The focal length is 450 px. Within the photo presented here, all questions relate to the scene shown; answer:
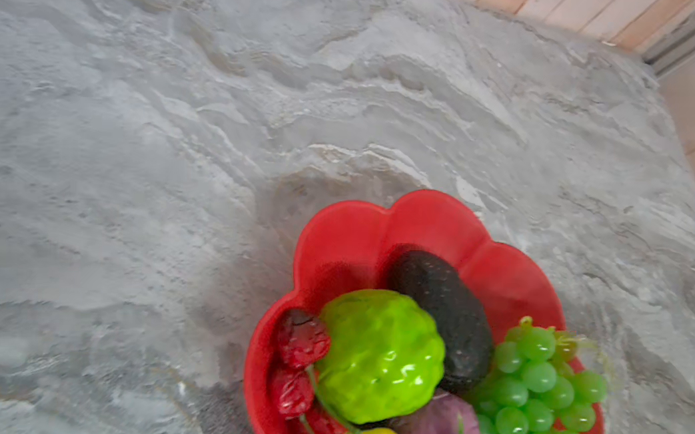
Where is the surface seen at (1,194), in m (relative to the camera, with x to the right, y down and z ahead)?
(-0.188, -0.012, 0.223)

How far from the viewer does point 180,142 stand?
0.293 metres

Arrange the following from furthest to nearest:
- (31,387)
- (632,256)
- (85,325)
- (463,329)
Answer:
(632,256) → (463,329) → (85,325) → (31,387)

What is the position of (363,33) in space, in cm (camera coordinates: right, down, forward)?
(0.9, -14.7, 43.4)

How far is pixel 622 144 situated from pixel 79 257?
0.603 metres

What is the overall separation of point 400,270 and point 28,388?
22.5cm

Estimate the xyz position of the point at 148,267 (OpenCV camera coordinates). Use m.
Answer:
(-0.118, 0.028, 0.248)

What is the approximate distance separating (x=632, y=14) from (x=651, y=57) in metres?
0.106

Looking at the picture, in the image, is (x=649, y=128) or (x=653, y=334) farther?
(x=649, y=128)

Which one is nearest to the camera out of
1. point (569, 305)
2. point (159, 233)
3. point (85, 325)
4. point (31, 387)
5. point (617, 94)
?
point (31, 387)

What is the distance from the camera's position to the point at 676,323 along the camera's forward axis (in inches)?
20.38

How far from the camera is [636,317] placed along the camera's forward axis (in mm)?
485

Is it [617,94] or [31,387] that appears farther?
[617,94]

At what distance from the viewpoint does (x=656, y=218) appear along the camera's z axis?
1.896 ft

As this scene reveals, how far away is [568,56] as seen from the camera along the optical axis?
61.7 centimetres

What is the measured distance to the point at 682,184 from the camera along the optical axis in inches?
25.42

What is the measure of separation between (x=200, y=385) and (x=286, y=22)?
0.281m

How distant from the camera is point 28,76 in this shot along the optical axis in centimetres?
25.8

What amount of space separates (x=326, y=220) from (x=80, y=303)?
0.145 m

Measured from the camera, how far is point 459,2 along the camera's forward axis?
21.06 inches

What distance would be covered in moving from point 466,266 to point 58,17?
315 millimetres

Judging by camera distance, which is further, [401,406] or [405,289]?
[405,289]

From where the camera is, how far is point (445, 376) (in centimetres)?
27.4
